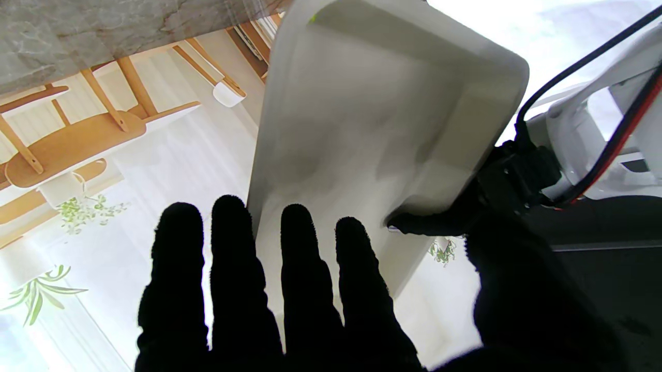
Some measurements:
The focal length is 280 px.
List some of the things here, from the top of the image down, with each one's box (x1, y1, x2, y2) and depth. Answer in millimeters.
- wooden chair: [173, 38, 246, 107]; 508 mm
- wooden chair: [0, 57, 200, 188]; 392 mm
- green potted plant: [57, 194, 130, 235]; 378 mm
- green potted plant: [428, 238, 456, 267]; 746 mm
- green potted plant: [0, 265, 87, 326]; 345 mm

